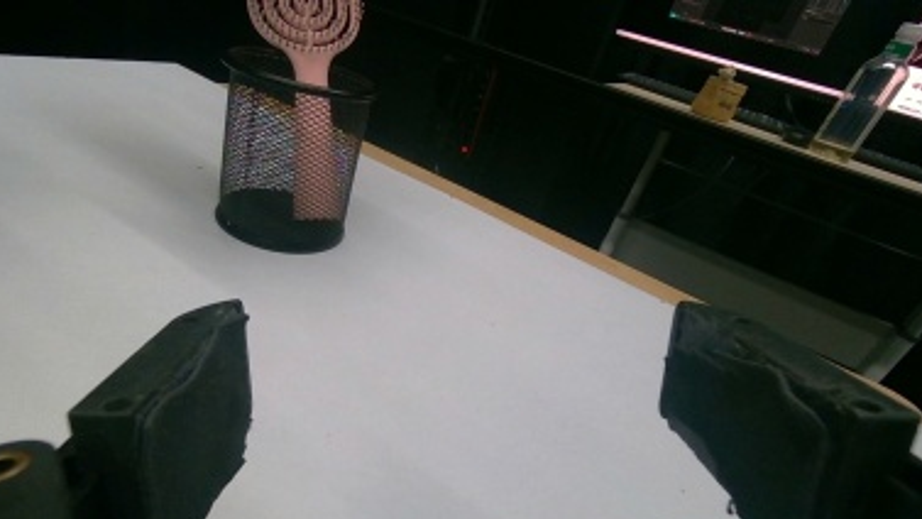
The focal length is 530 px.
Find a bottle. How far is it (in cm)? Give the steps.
Location: (876, 82)
Edge pixels: (853, 77), (889, 102)
Span in the image = √((889 − 853)² + (102 − 77)²) = 44 px
Actual span ≈ 7.9 cm
Distance = focal length × actual span / span in the image = 530 × 7.9 / 44 = 95.2 cm
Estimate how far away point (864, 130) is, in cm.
103.9
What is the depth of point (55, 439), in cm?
17.4
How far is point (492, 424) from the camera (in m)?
0.238
